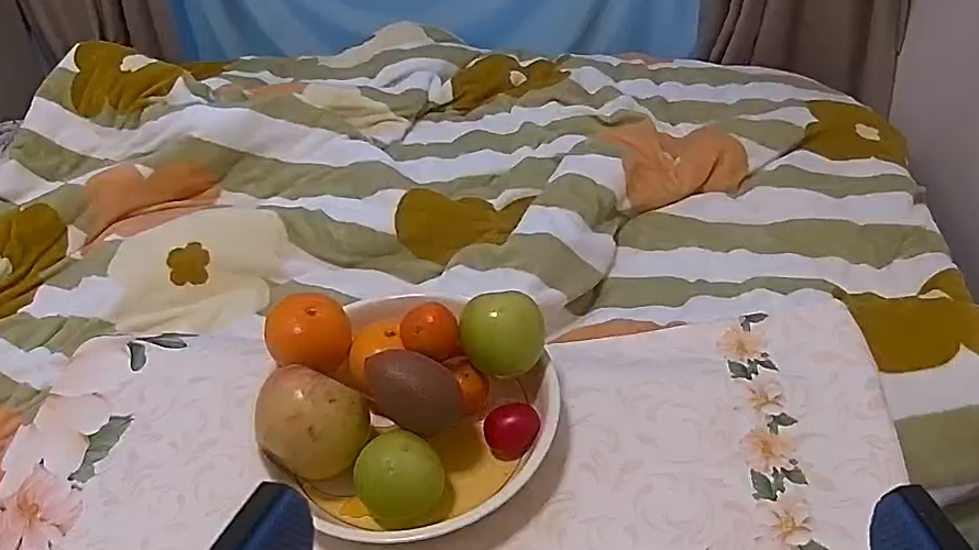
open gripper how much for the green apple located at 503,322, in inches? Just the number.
2.0
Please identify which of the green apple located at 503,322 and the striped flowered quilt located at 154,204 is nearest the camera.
green apple
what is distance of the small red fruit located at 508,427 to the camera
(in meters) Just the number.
0.405
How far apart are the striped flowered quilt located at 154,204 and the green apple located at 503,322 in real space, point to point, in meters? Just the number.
0.808
